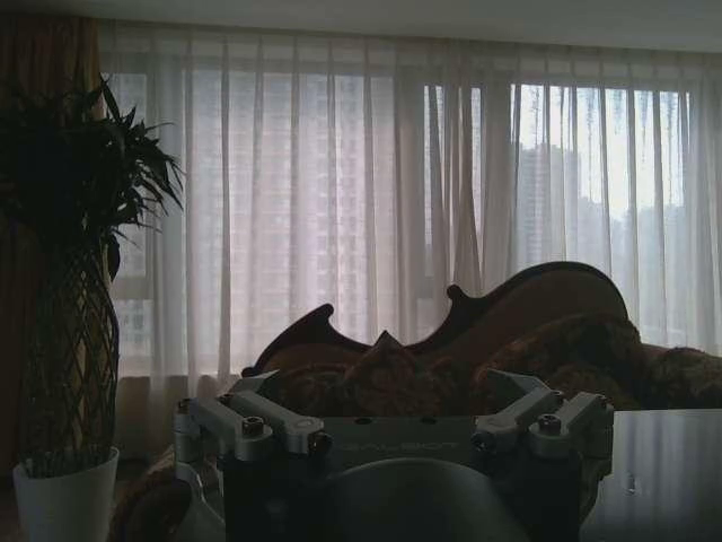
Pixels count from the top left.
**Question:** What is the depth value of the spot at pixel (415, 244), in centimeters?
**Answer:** Its depth is about 245.5 cm.

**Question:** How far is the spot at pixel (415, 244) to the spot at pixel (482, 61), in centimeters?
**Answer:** Straight line: 112.3 cm.

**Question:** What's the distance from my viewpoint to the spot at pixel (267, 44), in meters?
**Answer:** Estimated at 2.375 m.

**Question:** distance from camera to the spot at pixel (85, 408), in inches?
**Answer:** The spot at pixel (85, 408) sits about 58.4 in away.

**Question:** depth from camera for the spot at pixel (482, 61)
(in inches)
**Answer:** Roughly 99.1 in.

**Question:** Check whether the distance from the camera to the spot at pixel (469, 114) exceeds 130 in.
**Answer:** nope

